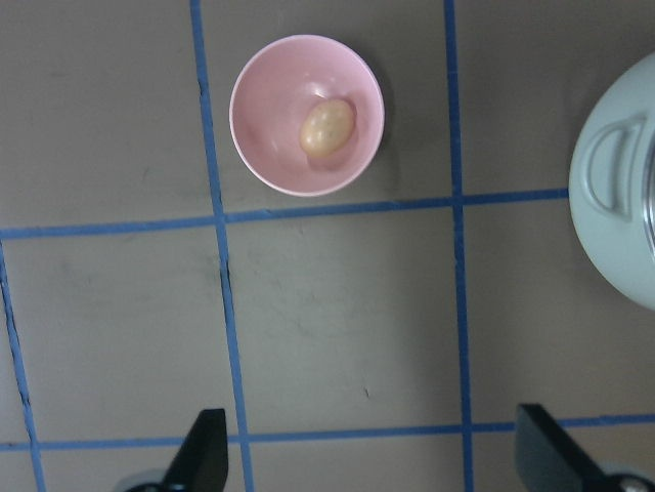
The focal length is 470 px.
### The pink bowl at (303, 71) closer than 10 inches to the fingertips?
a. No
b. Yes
a

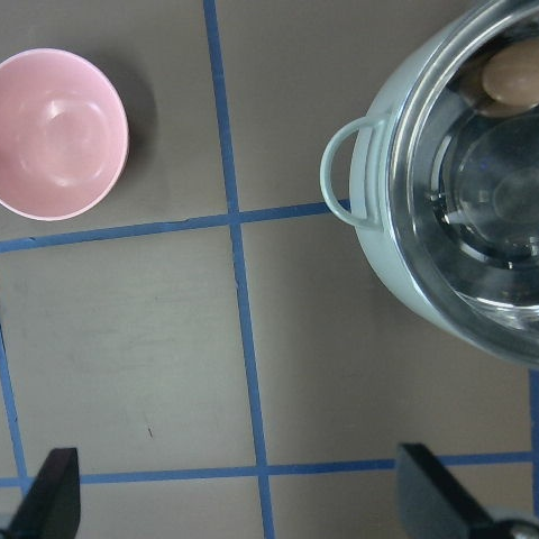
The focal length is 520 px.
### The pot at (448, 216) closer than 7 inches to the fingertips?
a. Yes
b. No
b

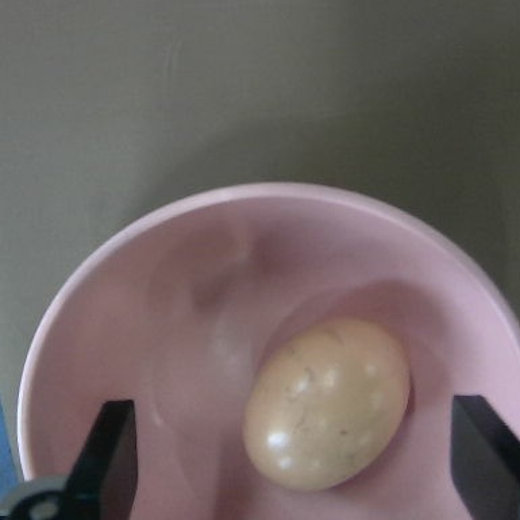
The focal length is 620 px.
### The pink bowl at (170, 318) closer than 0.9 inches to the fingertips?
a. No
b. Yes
a

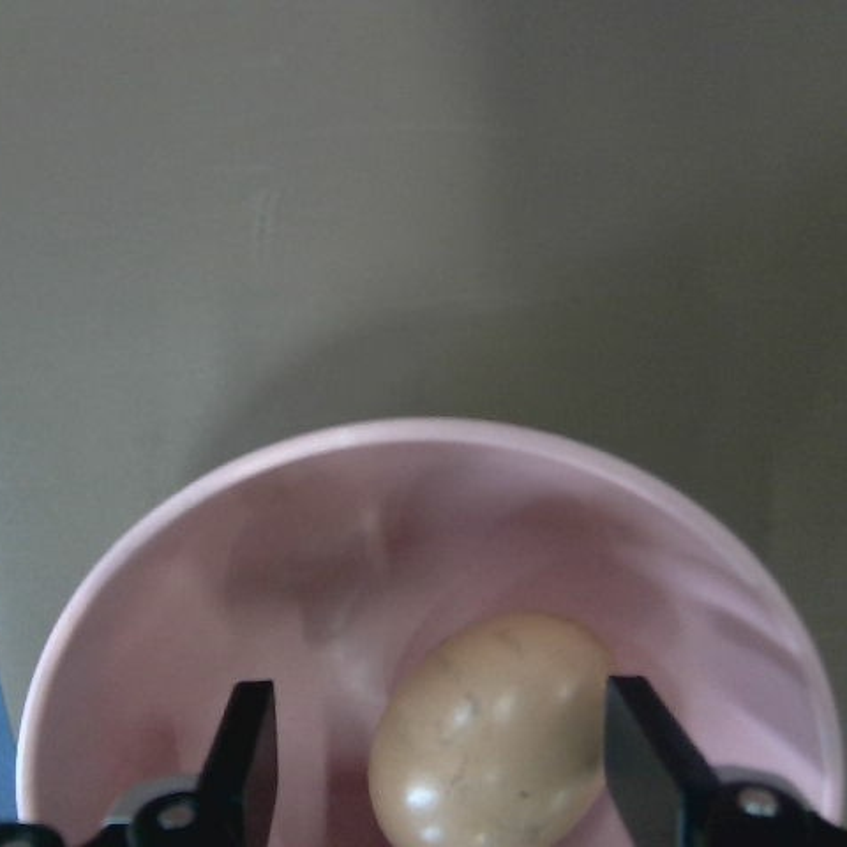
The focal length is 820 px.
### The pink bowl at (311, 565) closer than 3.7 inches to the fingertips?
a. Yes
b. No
a

